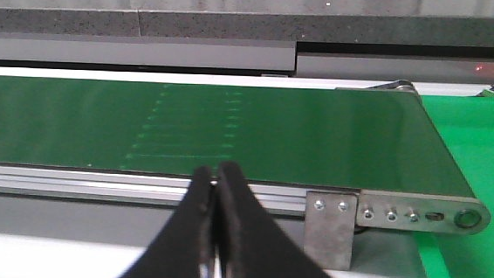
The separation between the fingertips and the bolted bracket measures 210 millimetres.
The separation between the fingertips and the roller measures 240 millimetres.
